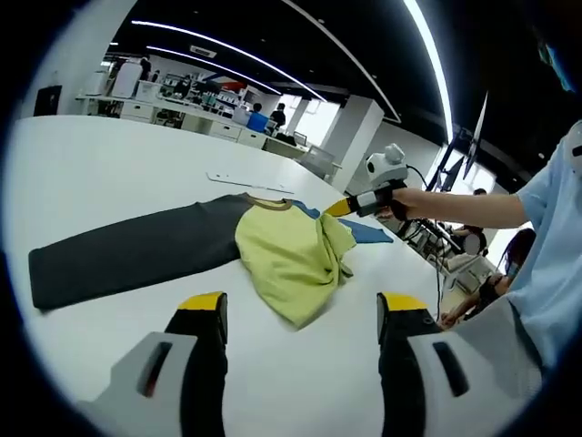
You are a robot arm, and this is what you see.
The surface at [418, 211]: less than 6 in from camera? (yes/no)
no

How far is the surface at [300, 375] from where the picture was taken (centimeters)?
13.9 cm

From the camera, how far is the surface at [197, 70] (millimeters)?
4431 mm

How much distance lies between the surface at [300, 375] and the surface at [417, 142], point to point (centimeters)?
556.1 cm

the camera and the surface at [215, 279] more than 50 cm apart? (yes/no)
no

